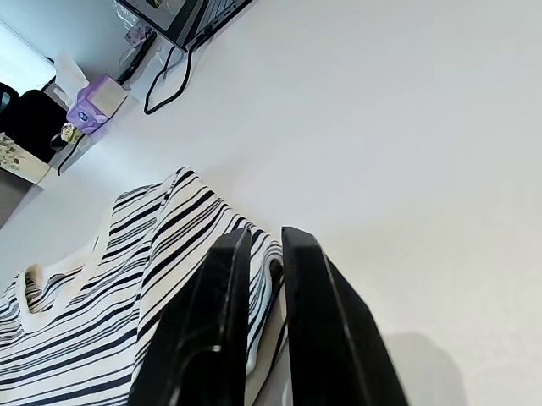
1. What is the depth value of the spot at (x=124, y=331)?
0.154 m
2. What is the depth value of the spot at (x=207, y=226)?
0.156 m
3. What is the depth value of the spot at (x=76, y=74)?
0.576 m
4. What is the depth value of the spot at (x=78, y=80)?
0.580 m
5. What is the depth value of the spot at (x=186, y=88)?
0.348 m
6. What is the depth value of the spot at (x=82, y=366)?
0.157 m
